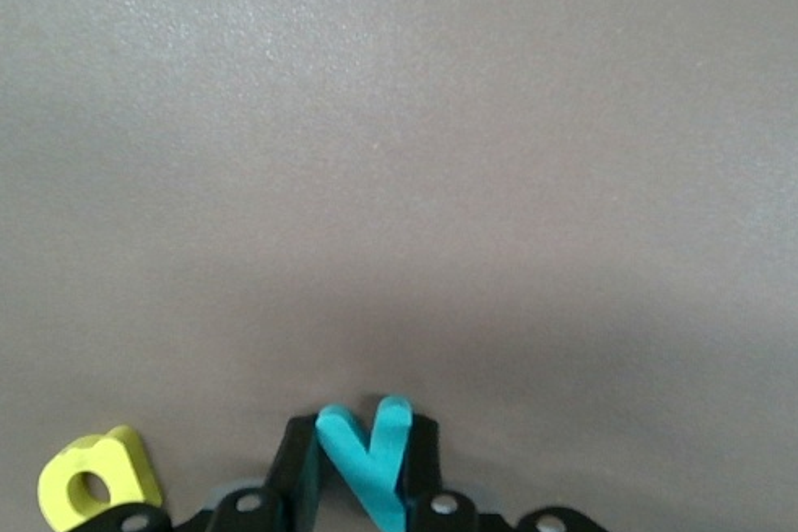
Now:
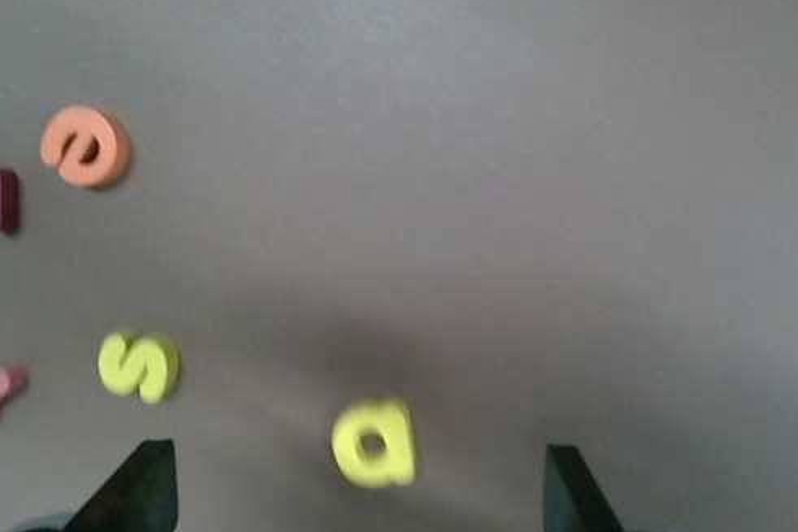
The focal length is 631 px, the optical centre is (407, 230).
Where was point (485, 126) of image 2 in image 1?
[162, 52]
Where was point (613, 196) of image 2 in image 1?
[340, 116]
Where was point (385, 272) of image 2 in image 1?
[72, 263]
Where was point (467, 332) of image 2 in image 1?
[191, 323]
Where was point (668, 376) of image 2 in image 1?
[452, 333]
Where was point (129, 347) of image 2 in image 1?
out of view
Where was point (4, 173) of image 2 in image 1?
out of view
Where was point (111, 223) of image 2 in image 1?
out of view
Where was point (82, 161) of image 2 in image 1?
out of view
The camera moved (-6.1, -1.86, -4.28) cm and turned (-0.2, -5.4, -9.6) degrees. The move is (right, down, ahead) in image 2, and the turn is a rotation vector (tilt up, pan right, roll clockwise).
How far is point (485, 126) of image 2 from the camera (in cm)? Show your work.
In image 1: (162, 52)
Lens distortion: small
Corrected for the turn = (162, 52) rotated by (0.2, 5.4, 9.6) degrees = (260, 22)
Parallax in x = 260 − 485 = -225 px
Pixels from centre = 260 − 407 = -147 px
Depth = (focal length × move right − pixels from centre × move ahead) ÷ parallax = (631 × (-6.1) − (-147) × (-4.28)) ÷ (-225) = (-3849.1 − 629.16) ÷ (-225) = -4478.26 ÷ (-225) = 19.9 cm
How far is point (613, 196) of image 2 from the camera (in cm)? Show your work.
In image 1: (340, 116)
Lens distortion: small
Corrected for the turn = (340, 116) rotated by (0.2, 5.4, 9.6) degrees = (419, 110)
Parallax in x = 419 − 613 = -194 px
Pixels from centre = 419 − 407 = 12 px
Depth = (focal length × move right − pixels from centre × move ahead) ÷ parallax = (631 × (-6.1) − 12 × (-4.28)) ÷ (-194) = (-3849.1 − (-51.36)) ÷ (-194) = -3797.74 ÷ (-194) = 19.6 cm
